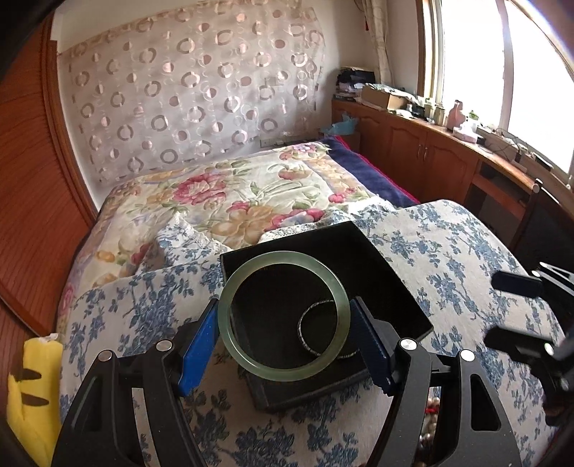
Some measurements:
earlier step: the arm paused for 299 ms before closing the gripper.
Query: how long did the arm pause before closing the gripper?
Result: 299 ms
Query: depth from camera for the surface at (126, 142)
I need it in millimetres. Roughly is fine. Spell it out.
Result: one thousand three hundred seventy-eight millimetres
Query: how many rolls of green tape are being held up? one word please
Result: one
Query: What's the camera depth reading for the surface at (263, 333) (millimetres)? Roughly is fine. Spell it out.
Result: one hundred seventy-eight millimetres
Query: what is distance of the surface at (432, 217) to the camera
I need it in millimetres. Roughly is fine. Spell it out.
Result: three hundred one millimetres
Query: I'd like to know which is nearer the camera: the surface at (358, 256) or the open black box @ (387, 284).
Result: the open black box @ (387, 284)
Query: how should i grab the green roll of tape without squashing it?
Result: grip its rim gently
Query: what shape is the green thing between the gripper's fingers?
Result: it's a round ring with a big open hole in the middle.
